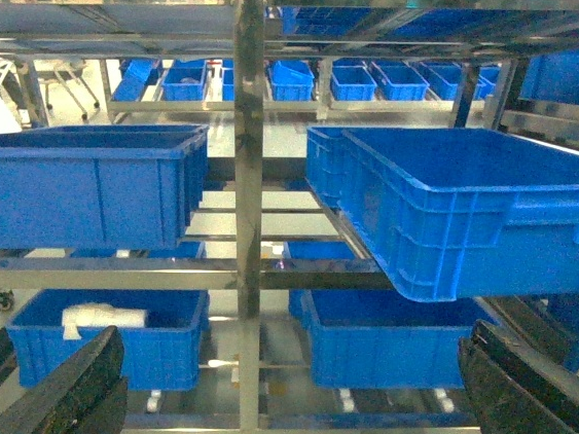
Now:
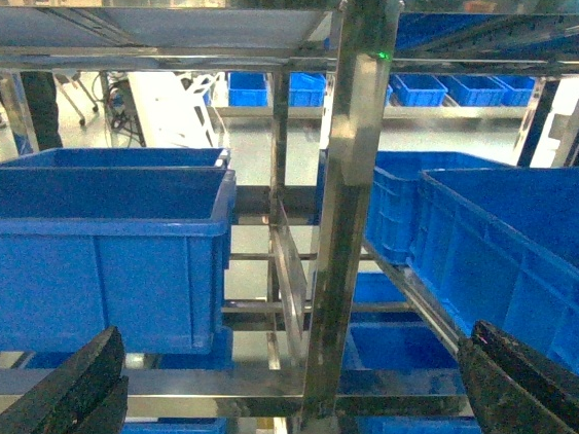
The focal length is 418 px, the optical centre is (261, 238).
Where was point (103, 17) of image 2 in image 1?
[99, 11]
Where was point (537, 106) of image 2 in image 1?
[464, 88]
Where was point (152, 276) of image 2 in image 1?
[134, 189]
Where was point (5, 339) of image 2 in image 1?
[32, 239]
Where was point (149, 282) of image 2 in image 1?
[132, 194]
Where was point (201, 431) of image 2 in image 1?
[176, 332]
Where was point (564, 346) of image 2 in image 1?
[397, 221]
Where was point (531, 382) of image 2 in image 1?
on the gripper
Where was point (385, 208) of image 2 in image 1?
[324, 163]
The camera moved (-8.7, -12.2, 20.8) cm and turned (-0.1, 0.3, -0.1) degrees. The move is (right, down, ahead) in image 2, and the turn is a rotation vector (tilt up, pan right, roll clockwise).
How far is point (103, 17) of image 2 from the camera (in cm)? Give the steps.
Same point in image 1: (99, 11)
Lens distortion: small
With the camera's turn undone = (99, 11) rotated by (0.1, -0.3, 0.1) degrees = (97, 9)
Disparity in y = 9 − 17 = -8 px, too small to triangulate
Estimated depth ≈ 35.9 cm
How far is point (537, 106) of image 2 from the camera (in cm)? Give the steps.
Same point in image 1: (464, 88)
Lens distortion: small
With the camera's turn undone = (464, 88) rotated by (0.1, -0.3, 0.1) degrees = (462, 88)
Disparity in x = 462 − 537 = -75 px
Pixels from centre = 462 − 261 = 201 px
Depth = (focal length × move right − pixels from centre × move ahead) ÷ disparity = (418 × (-8.7) − 201 × 20.8) ÷ (-75) = (-3636.6 − 4180.8) ÷ (-75) = -7817.4 ÷ (-75) = 104.2 cm
